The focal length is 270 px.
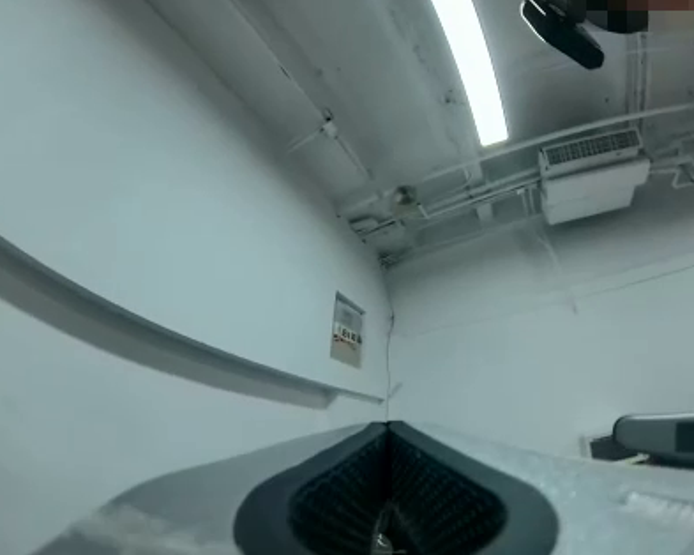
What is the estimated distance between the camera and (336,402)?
1830 mm

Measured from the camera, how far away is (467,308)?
7.687 feet

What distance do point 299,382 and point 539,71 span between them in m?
2.948

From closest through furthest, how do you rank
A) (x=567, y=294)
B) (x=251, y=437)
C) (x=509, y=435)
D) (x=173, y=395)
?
(x=173, y=395)
(x=251, y=437)
(x=509, y=435)
(x=567, y=294)

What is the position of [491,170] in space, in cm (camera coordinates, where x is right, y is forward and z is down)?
(133.5, 218.7, -102.1)

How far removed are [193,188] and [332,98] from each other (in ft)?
4.147

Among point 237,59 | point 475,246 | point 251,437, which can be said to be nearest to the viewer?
point 251,437

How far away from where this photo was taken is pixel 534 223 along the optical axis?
2305mm

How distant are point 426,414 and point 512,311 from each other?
118.4 cm

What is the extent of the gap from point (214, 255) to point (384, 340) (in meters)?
1.789

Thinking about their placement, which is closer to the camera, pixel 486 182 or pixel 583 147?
pixel 583 147

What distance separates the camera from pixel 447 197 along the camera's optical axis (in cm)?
229.3

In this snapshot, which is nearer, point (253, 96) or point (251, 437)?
point (251, 437)

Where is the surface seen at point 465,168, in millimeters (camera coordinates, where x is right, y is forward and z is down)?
(1007, 2083, -956)

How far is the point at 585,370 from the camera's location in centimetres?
148.5

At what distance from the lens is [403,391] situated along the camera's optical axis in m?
2.293

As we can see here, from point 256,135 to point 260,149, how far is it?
119 millimetres

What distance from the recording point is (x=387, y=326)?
2694 millimetres

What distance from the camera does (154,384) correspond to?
101.4 centimetres

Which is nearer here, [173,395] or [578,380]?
[173,395]

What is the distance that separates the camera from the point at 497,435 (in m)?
1.649

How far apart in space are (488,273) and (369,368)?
146.4 centimetres

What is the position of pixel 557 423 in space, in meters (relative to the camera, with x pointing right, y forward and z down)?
(1.511, 1.437, 1.071)
